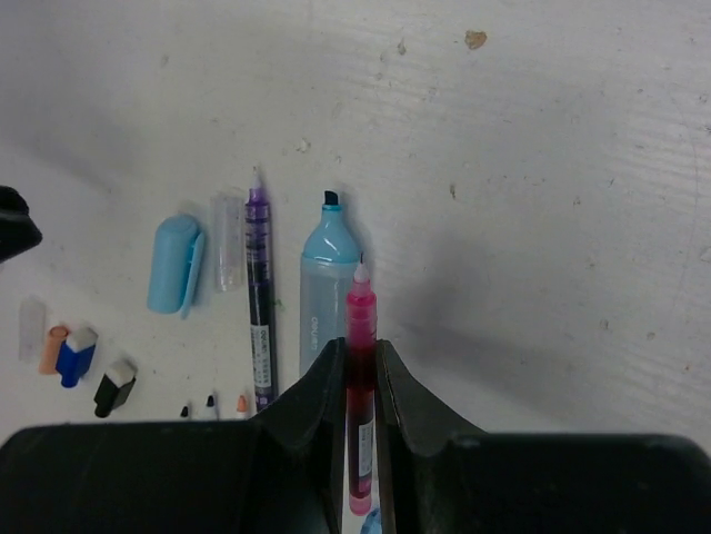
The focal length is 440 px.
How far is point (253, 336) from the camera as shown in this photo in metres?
0.187

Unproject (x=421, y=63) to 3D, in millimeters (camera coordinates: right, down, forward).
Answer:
(19, -68, 141)

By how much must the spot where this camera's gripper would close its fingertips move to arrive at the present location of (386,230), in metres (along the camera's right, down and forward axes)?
(0.009, -0.034, 0.011)

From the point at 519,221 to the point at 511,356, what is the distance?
48 mm

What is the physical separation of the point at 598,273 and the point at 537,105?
0.182 ft

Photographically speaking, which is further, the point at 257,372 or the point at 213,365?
the point at 213,365

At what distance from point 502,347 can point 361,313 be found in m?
0.060

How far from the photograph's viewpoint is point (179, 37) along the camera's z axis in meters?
0.173

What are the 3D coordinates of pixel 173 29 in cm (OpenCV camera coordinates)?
(-7.6, -9.8, 17.3)

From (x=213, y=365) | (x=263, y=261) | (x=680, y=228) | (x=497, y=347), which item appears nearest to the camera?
(x=680, y=228)

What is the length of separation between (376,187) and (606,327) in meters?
0.090

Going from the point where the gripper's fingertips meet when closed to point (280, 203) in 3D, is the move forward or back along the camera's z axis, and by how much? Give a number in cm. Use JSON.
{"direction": "forward", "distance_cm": 2.5}

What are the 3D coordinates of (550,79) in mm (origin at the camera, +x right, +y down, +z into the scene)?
(55, -58, 128)

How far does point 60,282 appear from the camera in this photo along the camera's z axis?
0.800 feet

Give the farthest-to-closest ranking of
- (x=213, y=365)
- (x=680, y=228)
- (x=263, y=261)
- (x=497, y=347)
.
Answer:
1. (x=213, y=365)
2. (x=263, y=261)
3. (x=497, y=347)
4. (x=680, y=228)

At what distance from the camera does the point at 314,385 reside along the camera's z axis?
0.098 meters

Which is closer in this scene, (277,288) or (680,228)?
(680,228)

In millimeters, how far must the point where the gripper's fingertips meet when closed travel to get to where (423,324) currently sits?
28

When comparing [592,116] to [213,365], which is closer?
[592,116]

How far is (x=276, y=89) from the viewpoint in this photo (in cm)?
16.3

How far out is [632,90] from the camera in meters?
0.121

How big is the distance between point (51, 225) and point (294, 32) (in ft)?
0.576

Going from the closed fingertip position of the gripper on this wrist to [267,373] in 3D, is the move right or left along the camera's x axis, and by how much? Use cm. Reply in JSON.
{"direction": "left", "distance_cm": 4.1}

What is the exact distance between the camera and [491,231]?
0.146 m

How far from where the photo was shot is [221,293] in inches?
7.78

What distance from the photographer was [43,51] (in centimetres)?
20.4
